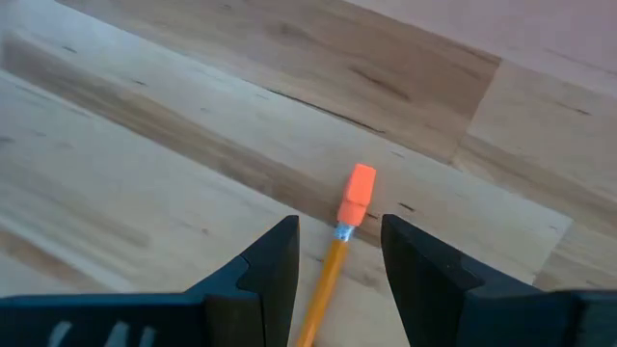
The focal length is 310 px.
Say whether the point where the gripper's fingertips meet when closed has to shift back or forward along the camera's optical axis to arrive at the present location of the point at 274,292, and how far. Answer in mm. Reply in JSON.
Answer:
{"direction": "back", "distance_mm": 42}

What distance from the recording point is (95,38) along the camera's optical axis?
0.452ft

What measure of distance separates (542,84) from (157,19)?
0.504ft

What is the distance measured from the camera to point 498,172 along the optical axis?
11.9 cm

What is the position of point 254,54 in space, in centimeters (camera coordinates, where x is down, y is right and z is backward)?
(-4.9, -2.4, -12.7)

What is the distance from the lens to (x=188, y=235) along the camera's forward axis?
14.5 cm

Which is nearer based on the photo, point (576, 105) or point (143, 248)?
point (576, 105)

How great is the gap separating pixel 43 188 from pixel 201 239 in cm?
8.8

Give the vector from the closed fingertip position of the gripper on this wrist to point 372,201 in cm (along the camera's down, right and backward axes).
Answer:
(-0.8, 1.3, -2.0)

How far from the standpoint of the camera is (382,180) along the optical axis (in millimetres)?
127

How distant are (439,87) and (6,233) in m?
0.225

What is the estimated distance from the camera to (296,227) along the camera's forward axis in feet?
0.310

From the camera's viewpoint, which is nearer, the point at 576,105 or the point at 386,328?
the point at 576,105

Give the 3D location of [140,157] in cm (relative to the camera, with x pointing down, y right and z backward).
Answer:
(-0.8, -8.0, -14.3)

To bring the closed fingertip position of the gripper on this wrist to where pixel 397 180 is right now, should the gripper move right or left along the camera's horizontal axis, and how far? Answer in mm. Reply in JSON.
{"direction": "right", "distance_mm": 23}

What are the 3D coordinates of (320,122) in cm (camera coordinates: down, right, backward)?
(-2.1, 0.2, -12.7)

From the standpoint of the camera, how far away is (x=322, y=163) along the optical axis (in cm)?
12.9

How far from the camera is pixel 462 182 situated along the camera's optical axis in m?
0.121

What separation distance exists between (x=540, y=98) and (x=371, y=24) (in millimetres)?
67

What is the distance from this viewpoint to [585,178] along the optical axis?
114mm

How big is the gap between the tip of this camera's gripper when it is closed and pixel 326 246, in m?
0.029

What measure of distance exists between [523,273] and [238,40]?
14.7 centimetres

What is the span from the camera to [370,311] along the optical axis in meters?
0.136

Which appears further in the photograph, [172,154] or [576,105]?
[172,154]

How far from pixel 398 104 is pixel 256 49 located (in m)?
0.061
